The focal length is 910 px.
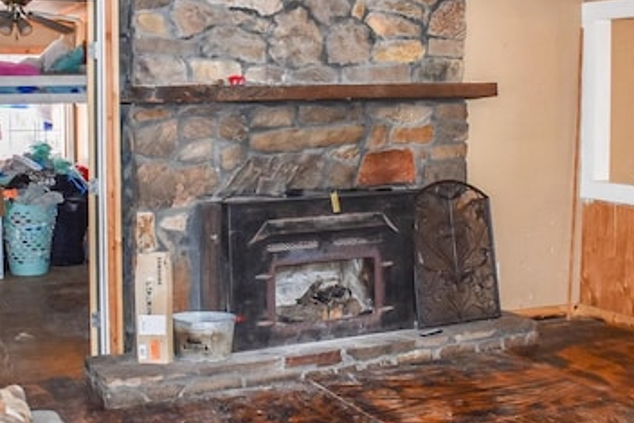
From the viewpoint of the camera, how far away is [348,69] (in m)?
5.33

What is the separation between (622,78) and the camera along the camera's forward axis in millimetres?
6359

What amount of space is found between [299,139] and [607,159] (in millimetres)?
2346

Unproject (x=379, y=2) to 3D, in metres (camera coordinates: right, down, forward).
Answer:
(0.37, -1.25, 5.38)

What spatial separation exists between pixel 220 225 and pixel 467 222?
1.62 m

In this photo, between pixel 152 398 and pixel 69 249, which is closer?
pixel 152 398

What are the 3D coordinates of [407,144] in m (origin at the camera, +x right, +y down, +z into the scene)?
(0.56, -0.41, 5.58)

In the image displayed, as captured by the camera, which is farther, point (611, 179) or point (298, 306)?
point (611, 179)

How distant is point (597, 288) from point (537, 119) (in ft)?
4.04

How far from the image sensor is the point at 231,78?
4.94m

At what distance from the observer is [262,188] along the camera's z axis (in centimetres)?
511

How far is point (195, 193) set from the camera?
193 inches

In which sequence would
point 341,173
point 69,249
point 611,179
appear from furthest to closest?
1. point 69,249
2. point 611,179
3. point 341,173

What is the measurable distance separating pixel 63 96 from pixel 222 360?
413 centimetres

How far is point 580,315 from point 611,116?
1410 mm

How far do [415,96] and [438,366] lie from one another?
155 centimetres

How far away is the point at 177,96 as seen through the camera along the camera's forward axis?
4595mm

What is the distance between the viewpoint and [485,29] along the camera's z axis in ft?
19.1

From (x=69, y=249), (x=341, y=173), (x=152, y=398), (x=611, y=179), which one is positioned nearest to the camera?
(x=152, y=398)

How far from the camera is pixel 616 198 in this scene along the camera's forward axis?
19.9ft

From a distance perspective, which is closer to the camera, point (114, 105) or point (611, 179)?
point (114, 105)

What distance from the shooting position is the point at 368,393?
4.56m

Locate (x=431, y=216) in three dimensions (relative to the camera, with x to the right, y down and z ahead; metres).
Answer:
(0.68, 0.03, 5.43)
